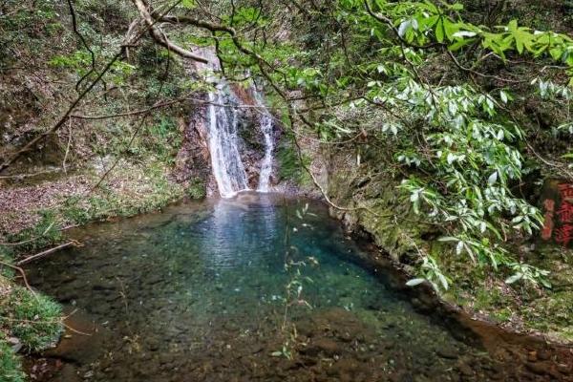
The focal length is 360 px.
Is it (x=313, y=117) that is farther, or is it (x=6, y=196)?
(x=6, y=196)

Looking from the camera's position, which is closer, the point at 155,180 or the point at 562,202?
the point at 562,202

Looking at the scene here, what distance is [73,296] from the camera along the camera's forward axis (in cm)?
595

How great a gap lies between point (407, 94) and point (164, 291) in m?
5.35

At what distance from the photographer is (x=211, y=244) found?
8.62 meters

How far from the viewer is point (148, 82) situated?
14.0 metres

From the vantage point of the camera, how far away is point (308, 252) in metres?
7.99

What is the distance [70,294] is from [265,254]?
3.73 m

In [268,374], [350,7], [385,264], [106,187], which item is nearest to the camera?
[350,7]

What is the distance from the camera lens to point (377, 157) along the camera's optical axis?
326 inches

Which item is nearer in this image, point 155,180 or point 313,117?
point 313,117

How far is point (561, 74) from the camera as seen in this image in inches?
241

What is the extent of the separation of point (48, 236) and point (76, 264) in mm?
1204

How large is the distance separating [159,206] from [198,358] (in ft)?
25.6

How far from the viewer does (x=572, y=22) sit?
7059 mm

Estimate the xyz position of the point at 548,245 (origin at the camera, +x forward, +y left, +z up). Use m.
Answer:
(5.79, -4.21, -0.88)

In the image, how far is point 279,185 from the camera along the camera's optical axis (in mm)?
14945

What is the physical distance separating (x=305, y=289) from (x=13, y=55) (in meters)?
9.91

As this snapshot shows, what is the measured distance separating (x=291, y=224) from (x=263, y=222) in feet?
2.97

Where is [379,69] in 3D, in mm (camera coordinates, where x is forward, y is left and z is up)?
(2391, -617, 807)

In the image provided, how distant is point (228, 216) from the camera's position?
437 inches

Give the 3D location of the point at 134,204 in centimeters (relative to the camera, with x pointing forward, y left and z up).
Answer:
(1095, 462, -42)

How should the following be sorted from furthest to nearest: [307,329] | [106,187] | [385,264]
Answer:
[106,187], [385,264], [307,329]
